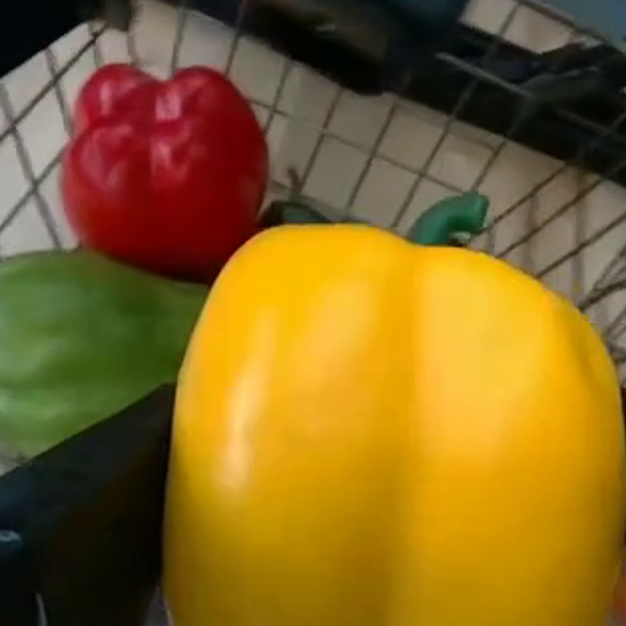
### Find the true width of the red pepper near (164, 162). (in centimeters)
approx. 6.8 centimeters

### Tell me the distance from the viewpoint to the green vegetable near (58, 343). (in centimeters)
approx. 18.6 centimeters

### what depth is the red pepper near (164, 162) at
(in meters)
approx. 0.211 meters

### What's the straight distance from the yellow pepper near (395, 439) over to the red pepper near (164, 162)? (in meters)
approx. 0.153 meters

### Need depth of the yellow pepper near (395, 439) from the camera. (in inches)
approx. 3.4 inches

